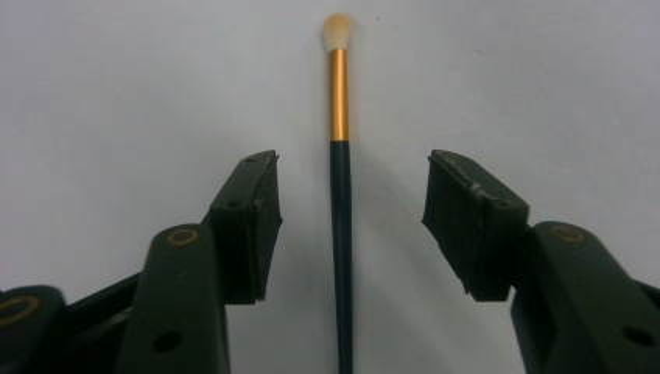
Q: Is the small brush at 340,194 farther from the camera than point 234,194, or is it the other way around?
A: Probably the small brush at 340,194.
Q: I'm checking: point 346,64 further than 0.1 m from the camera? (Y/N)
A: Y
Q: Can you tell how far point 365,346 is from the camera?
A: The depth is 0.14 m.
Q: Checking: how far is point 24,246 from my camera right now?
A: That's 0.14 m.
